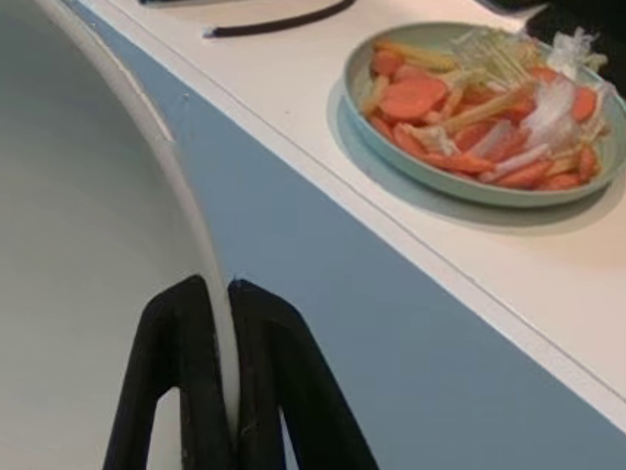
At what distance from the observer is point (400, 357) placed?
62.7cm

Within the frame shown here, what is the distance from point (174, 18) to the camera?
2.422ft

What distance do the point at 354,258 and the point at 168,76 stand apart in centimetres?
19.8

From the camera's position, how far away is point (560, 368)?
55.2cm

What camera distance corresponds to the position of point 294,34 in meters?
0.754

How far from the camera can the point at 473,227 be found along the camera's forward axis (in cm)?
62.6

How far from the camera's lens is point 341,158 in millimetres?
651

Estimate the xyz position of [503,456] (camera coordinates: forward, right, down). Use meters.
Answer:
(0.592, 0.113, 0.136)

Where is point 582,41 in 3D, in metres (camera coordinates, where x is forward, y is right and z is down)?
(0.742, 0.187, -0.136)

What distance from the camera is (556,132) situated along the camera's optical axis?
64.8 centimetres

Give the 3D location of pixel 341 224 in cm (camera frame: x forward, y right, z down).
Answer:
(62.3, 1.4, -0.5)

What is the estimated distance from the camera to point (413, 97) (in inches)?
25.83

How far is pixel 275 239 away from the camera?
67.4 cm
